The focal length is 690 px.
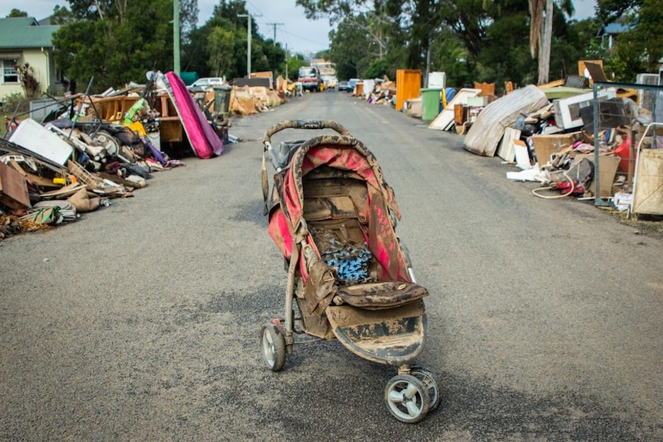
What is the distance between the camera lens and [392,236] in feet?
18.1

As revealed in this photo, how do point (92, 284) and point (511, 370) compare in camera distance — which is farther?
point (92, 284)

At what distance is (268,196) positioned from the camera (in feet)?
20.1

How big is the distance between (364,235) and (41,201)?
665 cm

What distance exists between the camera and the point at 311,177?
5.89 m

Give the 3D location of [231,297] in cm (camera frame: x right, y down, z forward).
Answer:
(-100, 76, 689)

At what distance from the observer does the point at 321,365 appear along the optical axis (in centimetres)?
534

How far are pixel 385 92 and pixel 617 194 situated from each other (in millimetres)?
40020

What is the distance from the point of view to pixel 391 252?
5.48 meters

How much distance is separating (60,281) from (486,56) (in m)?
32.9

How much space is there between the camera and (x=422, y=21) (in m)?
43.0

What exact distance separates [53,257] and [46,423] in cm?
429

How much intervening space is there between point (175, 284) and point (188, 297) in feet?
1.60

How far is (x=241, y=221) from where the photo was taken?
1021cm

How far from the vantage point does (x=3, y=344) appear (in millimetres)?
5699

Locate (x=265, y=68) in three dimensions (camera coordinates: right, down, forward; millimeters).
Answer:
(-7225, -16815, 76250)

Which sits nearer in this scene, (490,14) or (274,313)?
(274,313)

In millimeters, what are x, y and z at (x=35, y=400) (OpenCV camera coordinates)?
(-2014, 1226, 4727)

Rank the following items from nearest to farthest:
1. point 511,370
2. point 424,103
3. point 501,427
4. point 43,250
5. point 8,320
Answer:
point 501,427
point 511,370
point 8,320
point 43,250
point 424,103

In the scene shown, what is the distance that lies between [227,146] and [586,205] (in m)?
11.2

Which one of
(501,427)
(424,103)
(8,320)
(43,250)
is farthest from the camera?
(424,103)

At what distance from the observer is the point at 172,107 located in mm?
17531

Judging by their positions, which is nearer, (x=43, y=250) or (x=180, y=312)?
(x=180, y=312)
